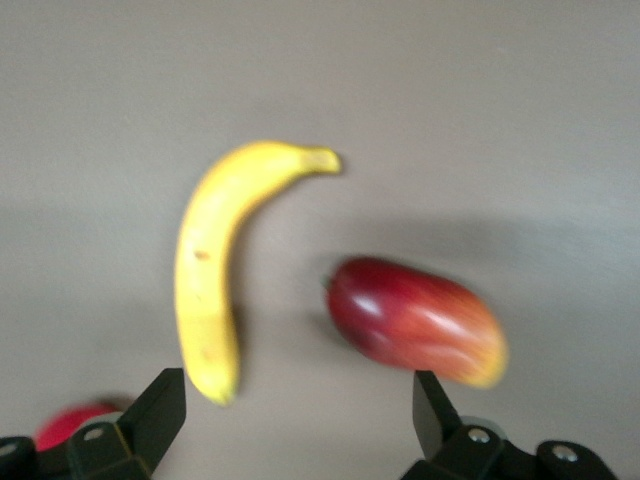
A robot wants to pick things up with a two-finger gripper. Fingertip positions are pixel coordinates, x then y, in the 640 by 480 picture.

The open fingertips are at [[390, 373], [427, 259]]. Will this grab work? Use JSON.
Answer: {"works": true}

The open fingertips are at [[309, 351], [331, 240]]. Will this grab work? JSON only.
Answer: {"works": false, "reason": "slips"}

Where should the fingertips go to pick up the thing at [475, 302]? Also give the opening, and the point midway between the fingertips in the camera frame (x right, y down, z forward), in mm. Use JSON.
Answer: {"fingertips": [[394, 378], [427, 254]], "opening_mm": 85, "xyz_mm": [58, 48, 254]}

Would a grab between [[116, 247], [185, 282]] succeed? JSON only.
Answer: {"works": false, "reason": "finger_hits_object"}

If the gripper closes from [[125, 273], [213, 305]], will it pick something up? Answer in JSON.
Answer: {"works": false, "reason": "finger_hits_object"}

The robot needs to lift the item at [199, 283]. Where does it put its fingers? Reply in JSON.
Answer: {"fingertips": [[179, 229], [250, 264]]}

